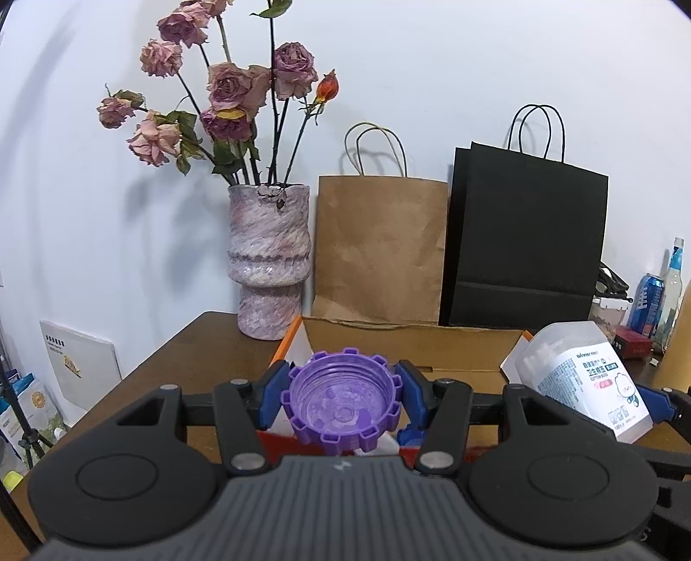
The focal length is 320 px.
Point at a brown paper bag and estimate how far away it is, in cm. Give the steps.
Position in the image: (380, 228)
Endpoints: (316, 219), (445, 227)
Apparent size = √((445 − 316)² + (227 − 219)²) = 129 px
Physical size ≈ 20.1 cm
Distance = focal length × physical size / apparent size = 320 × 20.1 / 129 = 49.9 cm
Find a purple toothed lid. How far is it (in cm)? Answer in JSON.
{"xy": [341, 400], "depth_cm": 13.5}
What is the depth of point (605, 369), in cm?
12.6
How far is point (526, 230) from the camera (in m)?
0.402
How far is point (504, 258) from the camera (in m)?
0.416
